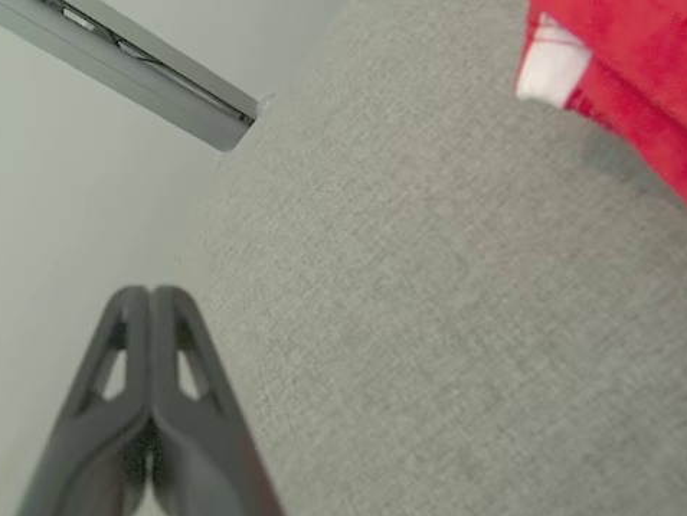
> Determine whether the surface at (310, 340) is positioned farther from the camera than the surface at (177, 7). Return a boolean.
False
> Identify whichever of the surface at (342, 97) and the surface at (635, 387) lies farther from the camera.
The surface at (342, 97).
> For this image, determine the depth of the surface at (12, 41). [centimeters]
61.0 cm.
> What's the distance to the surface at (414, 427) from the camera position in centimeters?
21.0 cm.
> Guess how far the surface at (611, 209) is from the lens. [centimeters]
19.9 cm.
> Not the pixel distance, the real one: how far is the surface at (414, 427) from the surface at (12, 41) in centimeters?
57.2 cm.
